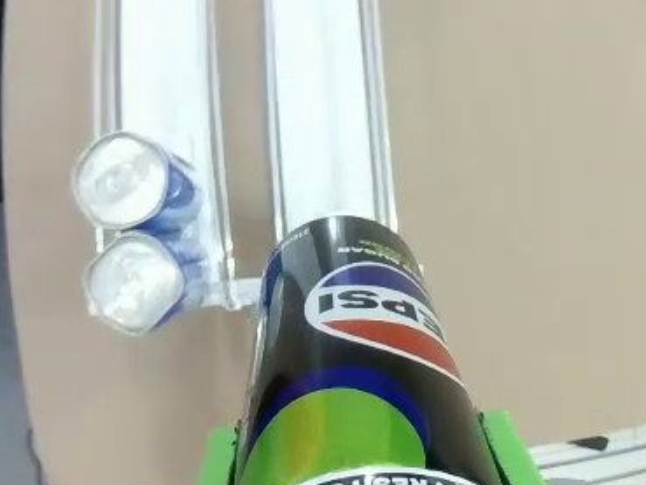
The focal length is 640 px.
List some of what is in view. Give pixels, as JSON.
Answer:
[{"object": "black can", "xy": [363, 347]}]

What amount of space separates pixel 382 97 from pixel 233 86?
0.111 m

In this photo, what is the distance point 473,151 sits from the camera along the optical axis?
47.0cm

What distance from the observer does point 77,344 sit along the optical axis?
17.95 inches

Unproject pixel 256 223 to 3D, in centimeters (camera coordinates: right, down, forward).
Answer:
(-4.8, -1.4, 46.0)

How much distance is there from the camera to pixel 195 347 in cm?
46.2

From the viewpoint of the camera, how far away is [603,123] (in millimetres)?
475

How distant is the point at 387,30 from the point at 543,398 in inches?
12.32

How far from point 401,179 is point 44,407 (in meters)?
0.328

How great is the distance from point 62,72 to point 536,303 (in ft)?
1.343

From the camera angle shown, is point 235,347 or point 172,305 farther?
point 235,347

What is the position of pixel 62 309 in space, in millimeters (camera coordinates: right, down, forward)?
(-198, 50, 455)

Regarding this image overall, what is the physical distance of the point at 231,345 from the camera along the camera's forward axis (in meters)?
0.463

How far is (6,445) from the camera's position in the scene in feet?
4.334

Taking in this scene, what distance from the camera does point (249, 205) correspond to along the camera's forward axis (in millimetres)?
459

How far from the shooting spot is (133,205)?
0.318 meters

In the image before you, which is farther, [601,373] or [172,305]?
[601,373]
